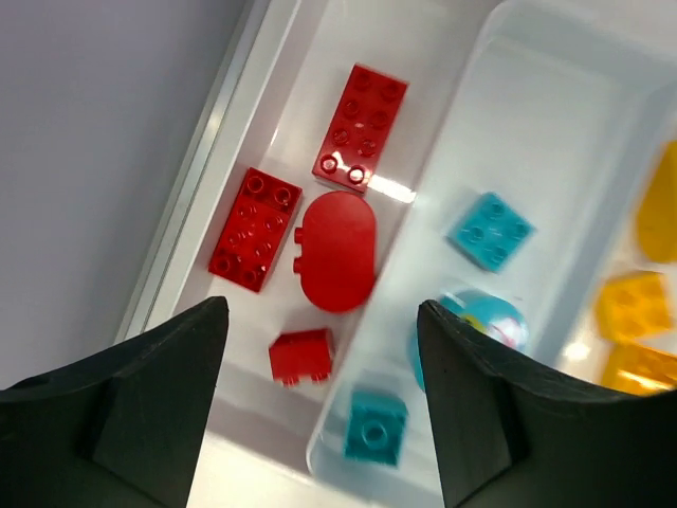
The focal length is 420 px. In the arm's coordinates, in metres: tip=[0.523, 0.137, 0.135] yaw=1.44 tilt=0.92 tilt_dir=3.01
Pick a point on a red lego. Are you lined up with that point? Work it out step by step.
Red lego: pixel (363, 121)
Spot straight below the gripper: (324, 298)
Error right in the picture ≈ 0.020 m
Error up in the picture ≈ 0.091 m
Picture right, in the arm's axes = (cos(yaw), sin(yaw)) = (cos(1.44), sin(1.44)) = (0.130, 0.991)
Picture up, in the arm's axes = (-sin(yaw), cos(yaw)) = (-0.991, 0.130)
Move = error right × picture right + error up × picture up = 0.020 × (0.130, 0.991) + 0.091 × (-0.991, 0.130) = (-0.088, 0.032) m
Goal = tip + move = (0.523, 0.137) + (-0.088, 0.032) = (0.435, 0.169) m
Distance to move = √((-0.088)² + 0.032²) = 0.094 m
Lined up (within 0.02 m)? 0.094 ≥ 0.02, so no
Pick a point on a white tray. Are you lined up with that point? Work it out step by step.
White tray: pixel (555, 126)
Spot straight below the gripper: (324, 298)
Error right in the picture ≈ 0.128 m
Error up in the picture ≈ 0.093 m
Picture right, in the arm's axes = (cos(yaw), sin(yaw)) = (cos(1.44), sin(1.44)) = (0.130, 0.991)
Picture up, in the arm's axes = (-sin(yaw), cos(yaw)) = (-0.991, 0.130)
Move = error right × picture right + error up × picture up = 0.128 × (0.130, 0.991) + 0.093 × (-0.991, 0.130) = (-0.076, 0.139) m
Goal = tip + move = (0.523, 0.137) + (-0.076, 0.139) = (0.447, 0.276) m
Distance to move = √((-0.076)² + 0.139²) = 0.158 m
Lined up (within 0.02 m)? 0.158 ≥ 0.02, so no
